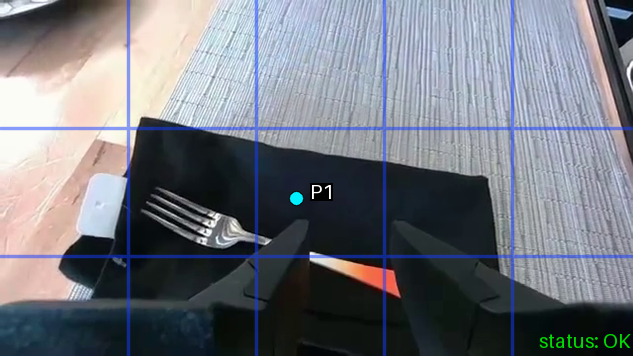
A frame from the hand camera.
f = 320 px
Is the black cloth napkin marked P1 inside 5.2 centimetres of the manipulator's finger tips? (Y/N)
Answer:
N.
